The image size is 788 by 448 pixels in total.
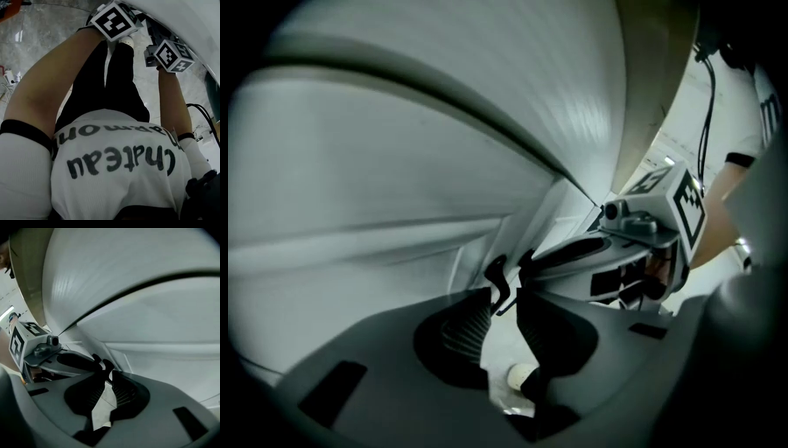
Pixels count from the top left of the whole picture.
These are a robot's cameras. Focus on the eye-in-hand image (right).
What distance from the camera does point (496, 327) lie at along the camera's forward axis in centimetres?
55.9

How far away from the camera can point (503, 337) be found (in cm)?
53.1
